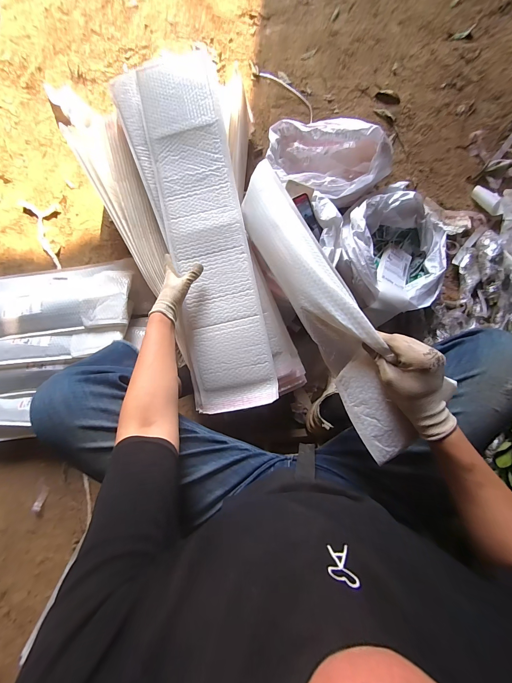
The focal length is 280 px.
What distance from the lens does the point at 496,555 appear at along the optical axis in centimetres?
33.2

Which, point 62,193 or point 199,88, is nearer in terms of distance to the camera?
point 199,88

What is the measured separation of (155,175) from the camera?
0.622 metres

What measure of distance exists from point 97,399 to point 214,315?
0.931 feet

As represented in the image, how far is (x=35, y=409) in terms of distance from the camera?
404 mm

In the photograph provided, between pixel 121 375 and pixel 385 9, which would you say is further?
pixel 385 9

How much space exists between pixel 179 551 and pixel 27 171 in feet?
3.975

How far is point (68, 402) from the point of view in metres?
0.401

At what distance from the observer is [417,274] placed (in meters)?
0.755

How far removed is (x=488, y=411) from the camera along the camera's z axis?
1.384ft

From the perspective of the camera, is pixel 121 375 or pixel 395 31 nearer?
pixel 121 375

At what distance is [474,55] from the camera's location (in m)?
0.807

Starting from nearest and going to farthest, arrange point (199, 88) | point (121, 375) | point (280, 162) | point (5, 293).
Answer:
point (121, 375)
point (199, 88)
point (280, 162)
point (5, 293)

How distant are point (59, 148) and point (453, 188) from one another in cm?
125.8

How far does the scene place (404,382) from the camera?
0.361 meters

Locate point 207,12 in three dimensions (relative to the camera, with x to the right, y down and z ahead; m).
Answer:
(-0.156, -1.068, 0.857)

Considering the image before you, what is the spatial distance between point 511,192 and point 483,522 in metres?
0.936

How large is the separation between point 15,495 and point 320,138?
1.376m

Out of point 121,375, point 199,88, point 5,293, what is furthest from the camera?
point 5,293

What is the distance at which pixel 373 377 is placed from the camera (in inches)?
15.73

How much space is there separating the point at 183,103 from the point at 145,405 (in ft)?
2.118

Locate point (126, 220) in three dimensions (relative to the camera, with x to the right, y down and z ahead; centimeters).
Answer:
(-32.9, -31.3, 69.5)

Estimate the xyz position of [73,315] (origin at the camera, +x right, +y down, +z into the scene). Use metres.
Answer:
(-0.516, -0.079, 0.781)
